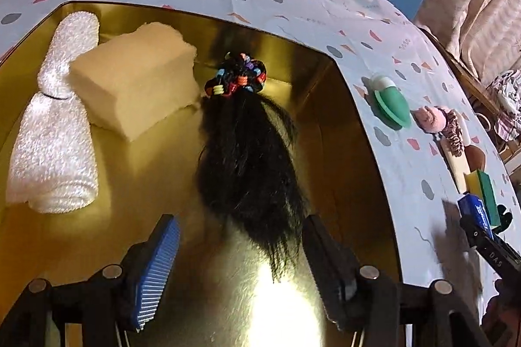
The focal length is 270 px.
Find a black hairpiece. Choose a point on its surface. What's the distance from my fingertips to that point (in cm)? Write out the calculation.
Where the fingertips would meet: pixel (239, 217), depth ≈ 13.1 cm
Black hairpiece: pixel (246, 177), depth ≈ 15.5 cm
Forward = object depth - fingertip depth = 15.5 - 13.1 = 2.4 cm
Right of the fingertips ≈ 0.4 cm
Down from the fingertips ≈ -1.8 cm
Distance = √(forward² + right² + down²) = √(2.4² + 0.4² + (-1.8)²) = 3.0 cm
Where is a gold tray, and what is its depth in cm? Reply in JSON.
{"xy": [235, 338], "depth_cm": 12.9}
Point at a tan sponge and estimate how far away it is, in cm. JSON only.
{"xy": [135, 79], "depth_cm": 14.4}
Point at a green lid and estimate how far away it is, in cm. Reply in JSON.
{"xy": [392, 102], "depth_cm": 31.5}
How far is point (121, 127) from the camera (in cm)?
16.3
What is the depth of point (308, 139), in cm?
24.1
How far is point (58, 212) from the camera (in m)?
0.134
